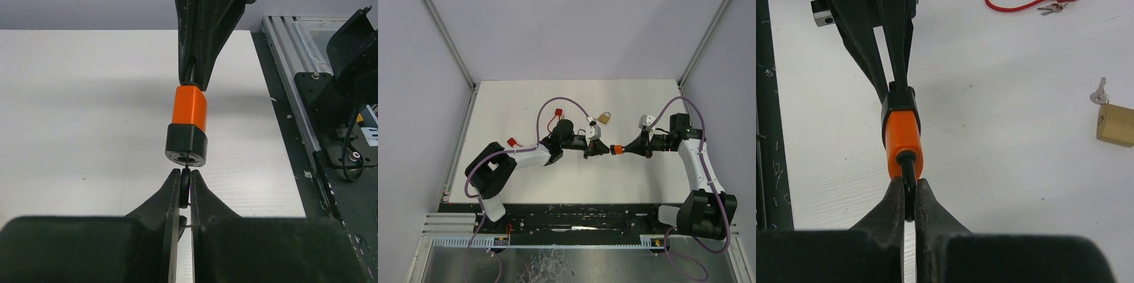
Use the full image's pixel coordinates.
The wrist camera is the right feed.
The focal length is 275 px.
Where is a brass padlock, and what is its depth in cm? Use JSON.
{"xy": [1114, 124], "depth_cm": 33.0}
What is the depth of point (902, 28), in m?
0.16
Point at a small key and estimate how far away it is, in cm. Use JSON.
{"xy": [1099, 91], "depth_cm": 36.2}
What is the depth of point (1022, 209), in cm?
31.7
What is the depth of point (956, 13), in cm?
42.5
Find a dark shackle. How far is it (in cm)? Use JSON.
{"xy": [908, 168], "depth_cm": 14.1}
